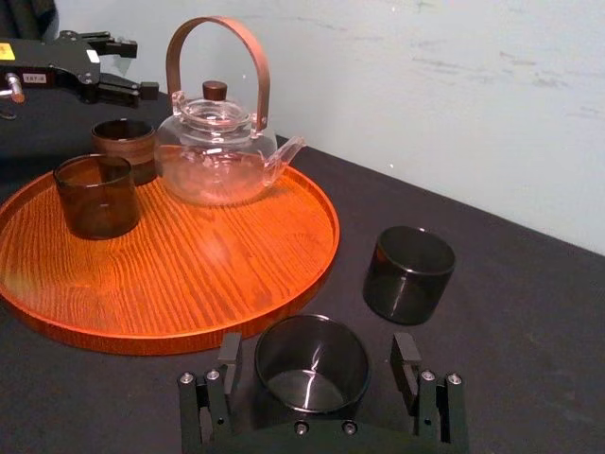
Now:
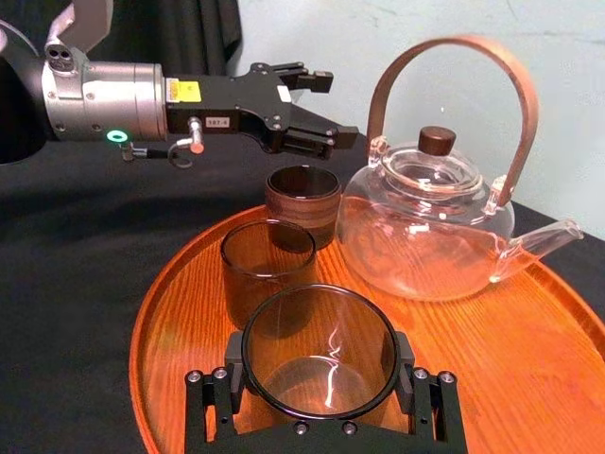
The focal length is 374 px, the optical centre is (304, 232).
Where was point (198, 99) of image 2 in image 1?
[12, 58]
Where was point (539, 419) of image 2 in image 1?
[287, 253]
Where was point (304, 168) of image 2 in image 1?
[123, 121]
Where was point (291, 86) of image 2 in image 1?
[102, 51]
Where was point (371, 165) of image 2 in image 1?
[175, 114]
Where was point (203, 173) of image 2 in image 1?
[28, 136]
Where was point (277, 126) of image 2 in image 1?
[89, 80]
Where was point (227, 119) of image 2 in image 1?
[43, 76]
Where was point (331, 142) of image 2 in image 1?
[136, 93]
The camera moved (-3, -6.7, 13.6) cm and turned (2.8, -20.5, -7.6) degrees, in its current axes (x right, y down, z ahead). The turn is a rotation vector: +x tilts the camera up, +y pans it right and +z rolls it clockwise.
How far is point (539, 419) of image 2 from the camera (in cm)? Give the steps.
Match in image 1: (287, 253)
Lens distortion: small
Without the rotation = (287, 253) rotated by (-2.8, 20.5, 7.6) degrees = (420, 280)
Shift in y = 280 - 419 = -139 px
Pixels from centre = 280 - 232 = 48 px
Depth = (focal length * move down - pixels from centre * move ahead) / shift = (374 * (-6.7) - 48 * 13.6) / (-139) = (-2505.8 - 652.8) / (-139) = -3158.6 / (-139) = 22.7 cm
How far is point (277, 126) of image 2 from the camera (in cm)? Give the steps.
Match in image 1: (89, 80)
Lens distortion: small
Without the rotation = (89, 80) rotated by (-2.8, 20.5, 7.6) degrees = (261, 101)
Shift in y = 101 - 126 = -25 px
Pixels from centre = 101 - 232 = -131 px
Depth = (focal length * move down - pixels from centre * move ahead) / shift = (374 * (-6.7) - (-131) * 13.6) / (-25) = (-2505.8 - (-1781.6)) / (-25) = -724.2 / (-25) = 29.0 cm
